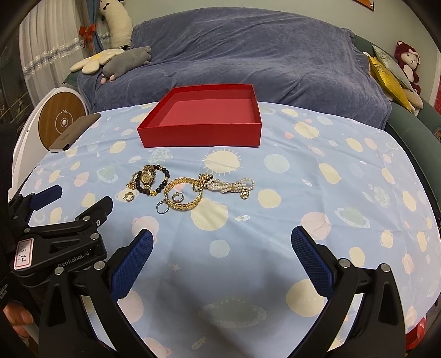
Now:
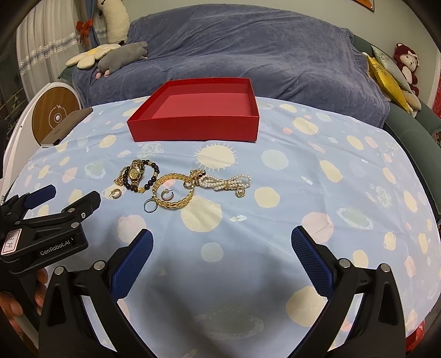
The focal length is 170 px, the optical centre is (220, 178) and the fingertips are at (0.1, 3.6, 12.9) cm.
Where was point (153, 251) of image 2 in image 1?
[155, 250]
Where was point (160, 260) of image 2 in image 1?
[171, 256]
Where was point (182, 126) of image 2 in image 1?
[190, 133]
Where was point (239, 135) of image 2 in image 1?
[243, 141]
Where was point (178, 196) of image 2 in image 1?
[188, 198]
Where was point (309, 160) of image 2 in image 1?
[309, 163]
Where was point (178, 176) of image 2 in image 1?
[187, 180]
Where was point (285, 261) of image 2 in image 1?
[286, 256]
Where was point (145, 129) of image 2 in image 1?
[154, 135]
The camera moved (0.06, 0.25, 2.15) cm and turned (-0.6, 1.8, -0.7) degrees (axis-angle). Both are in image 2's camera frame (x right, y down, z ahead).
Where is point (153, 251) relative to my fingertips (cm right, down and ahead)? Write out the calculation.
In image 1: (155, 250)
Lens distortion: too large to triangulate
Depth by eye ≈ 16.8 cm
Right of the camera ≈ -7.5 cm
Down from the camera ≈ 8.2 cm
Offset = (right, down, depth) - fingertips = (-7.5, 8.2, 16.8) - (0.1, 3.6, 12.9) = (-7.6, 4.6, 3.9) cm
Would closing now pinch that exact spot? no
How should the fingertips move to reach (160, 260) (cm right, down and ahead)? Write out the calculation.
In image 1: (171, 256)
Lens distortion: too large to triangulate
Depth by eye ≈ 16.2 cm
Right of the camera ≈ -6.6 cm
Down from the camera ≈ 8.9 cm
Offset = (right, down, depth) - fingertips = (-6.6, 8.9, 16.2) - (0.1, 3.6, 12.9) = (-6.7, 5.3, 3.3) cm
Would closing now pinch that exact spot? no
